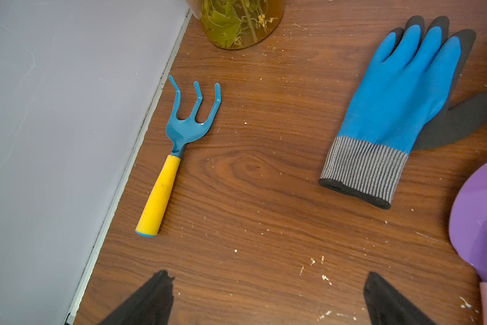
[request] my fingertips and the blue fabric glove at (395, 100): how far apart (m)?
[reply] Approx. 0.24m.
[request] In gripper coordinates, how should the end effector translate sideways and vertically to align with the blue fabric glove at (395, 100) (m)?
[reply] Right: 0.16m, up: 0.04m.
